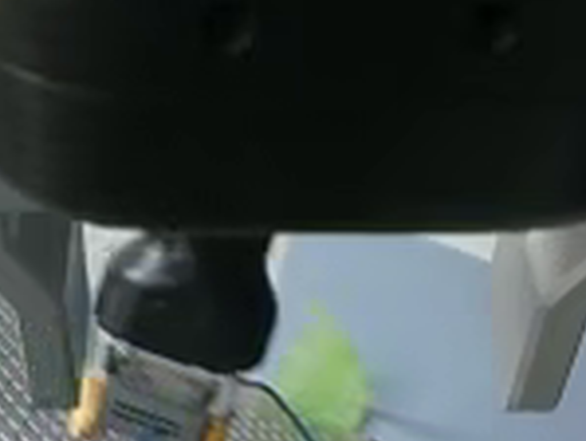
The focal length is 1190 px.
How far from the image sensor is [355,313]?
43.83 inches

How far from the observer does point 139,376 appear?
1.513 ft

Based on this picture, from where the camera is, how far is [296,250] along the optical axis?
4.004 feet

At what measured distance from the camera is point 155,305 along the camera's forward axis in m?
0.444

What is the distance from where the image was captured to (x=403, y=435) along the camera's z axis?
920 millimetres

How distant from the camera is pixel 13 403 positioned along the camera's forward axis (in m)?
0.637

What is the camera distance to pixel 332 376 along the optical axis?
2.941 ft

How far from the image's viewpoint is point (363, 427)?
0.901m

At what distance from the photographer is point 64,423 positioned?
2.117 feet
